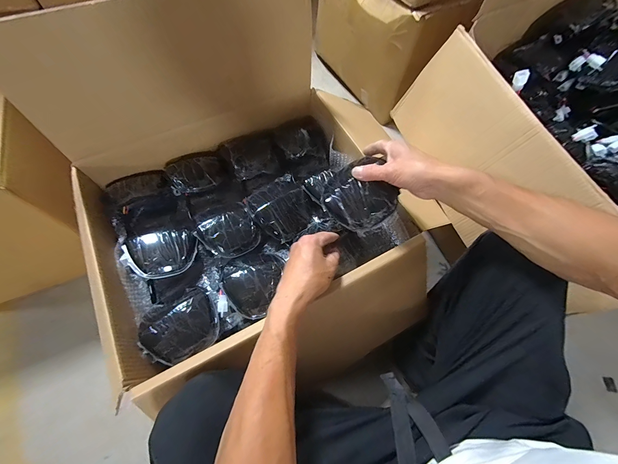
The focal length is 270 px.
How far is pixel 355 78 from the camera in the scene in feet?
3.69

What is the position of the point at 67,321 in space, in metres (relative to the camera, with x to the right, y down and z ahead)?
(-0.700, 0.259, 0.786)

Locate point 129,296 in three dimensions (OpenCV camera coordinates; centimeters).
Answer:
(-32.2, 11.6, 48.5)

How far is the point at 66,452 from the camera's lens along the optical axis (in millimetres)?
722

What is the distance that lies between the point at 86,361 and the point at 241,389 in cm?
78.5

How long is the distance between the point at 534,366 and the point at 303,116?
64.1 cm

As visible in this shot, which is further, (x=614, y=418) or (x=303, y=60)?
(x=614, y=418)

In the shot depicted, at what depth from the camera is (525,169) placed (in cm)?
51.1

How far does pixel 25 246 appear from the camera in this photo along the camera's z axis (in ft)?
2.24

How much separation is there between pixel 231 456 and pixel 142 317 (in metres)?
0.33

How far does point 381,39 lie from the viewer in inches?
35.69

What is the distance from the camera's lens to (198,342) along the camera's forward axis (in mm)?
442

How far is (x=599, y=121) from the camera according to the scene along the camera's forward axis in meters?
0.68

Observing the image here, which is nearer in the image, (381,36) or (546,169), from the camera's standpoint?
(546,169)

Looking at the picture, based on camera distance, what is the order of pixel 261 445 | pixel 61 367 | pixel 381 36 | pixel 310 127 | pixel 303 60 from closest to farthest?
pixel 261 445 < pixel 303 60 < pixel 310 127 < pixel 61 367 < pixel 381 36

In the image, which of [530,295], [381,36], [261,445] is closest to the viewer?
[261,445]

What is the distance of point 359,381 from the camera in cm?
72.7

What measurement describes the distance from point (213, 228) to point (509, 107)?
1.944 feet

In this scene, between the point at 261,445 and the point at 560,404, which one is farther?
the point at 560,404

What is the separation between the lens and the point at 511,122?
0.50m

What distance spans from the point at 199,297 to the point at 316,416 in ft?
0.88

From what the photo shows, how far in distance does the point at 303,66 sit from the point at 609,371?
1.18 metres

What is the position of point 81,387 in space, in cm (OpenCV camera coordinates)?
(-64.6, 44.2, 77.0)
